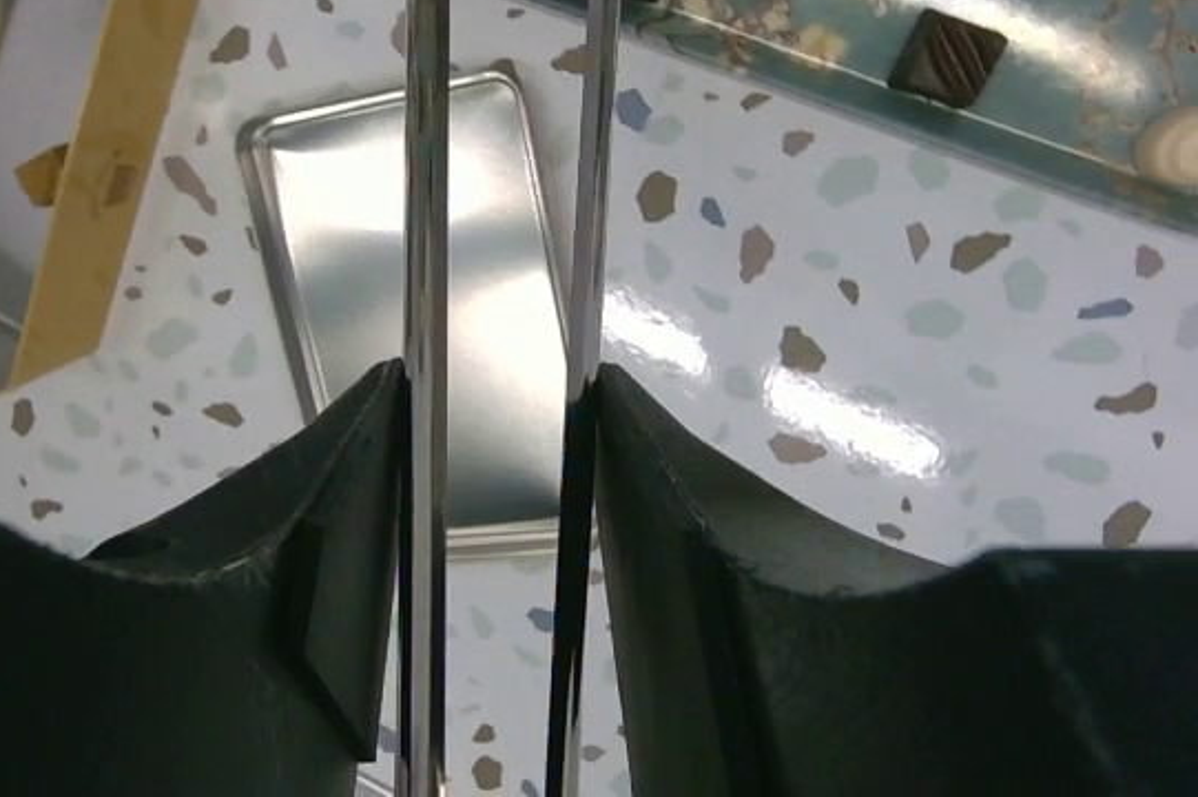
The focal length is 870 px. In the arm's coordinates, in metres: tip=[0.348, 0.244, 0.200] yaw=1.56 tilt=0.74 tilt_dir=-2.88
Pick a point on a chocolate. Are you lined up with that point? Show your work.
Chocolate: at (948, 56)
Spot straight below the gripper: (620, 247)
Offset right in the image: about 0.103 m
Offset up in the image: about 0.066 m
Image right, in the arm's axes = (cos(yaw), sin(yaw)) = (cos(1.56), sin(1.56)) = (0.011, 1.000)
Image up, in the arm's axes = (-sin(yaw), cos(yaw)) = (-1.000, 0.011)
Move = offset right * image right + offset up * image up = 0.103 * (0.011, 1.000) + 0.066 * (-1.000, 0.011) = (-0.065, 0.104) m
Goal = tip + move = (0.348, 0.244) + (-0.065, 0.104) = (0.283, 0.348) m
Distance to move = sqrt((-0.065)^2 + 0.104^2) = 0.123 m
Lined up (within 0.02 m)? 0.123 >= 0.02, so no
